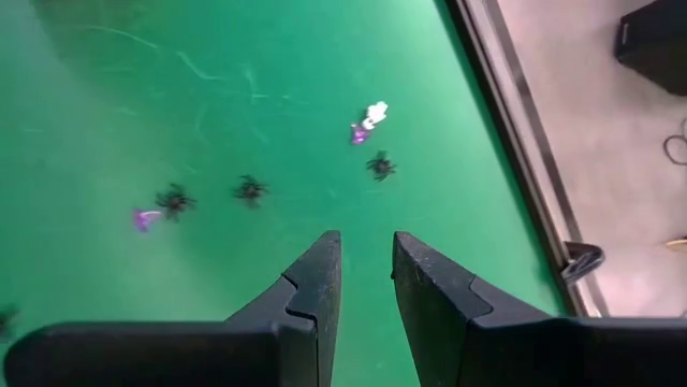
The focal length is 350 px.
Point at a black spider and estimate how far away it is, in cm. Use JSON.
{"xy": [175, 202], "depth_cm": 31.4}
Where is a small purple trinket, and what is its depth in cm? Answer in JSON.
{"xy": [144, 216], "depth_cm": 30.5}
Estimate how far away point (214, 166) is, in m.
0.328
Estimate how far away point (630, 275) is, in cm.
179.0
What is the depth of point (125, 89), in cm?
30.6
